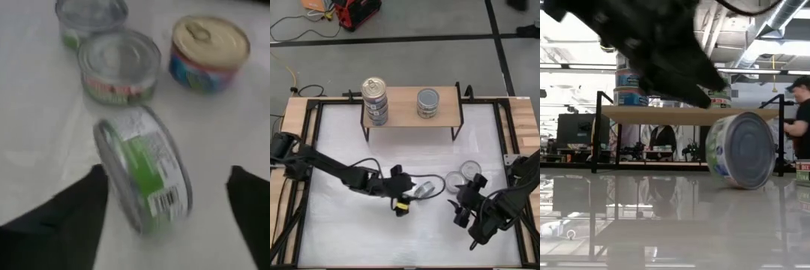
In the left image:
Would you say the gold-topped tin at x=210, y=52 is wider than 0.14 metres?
No.

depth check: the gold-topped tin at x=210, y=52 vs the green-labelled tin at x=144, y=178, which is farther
Looks like the gold-topped tin.

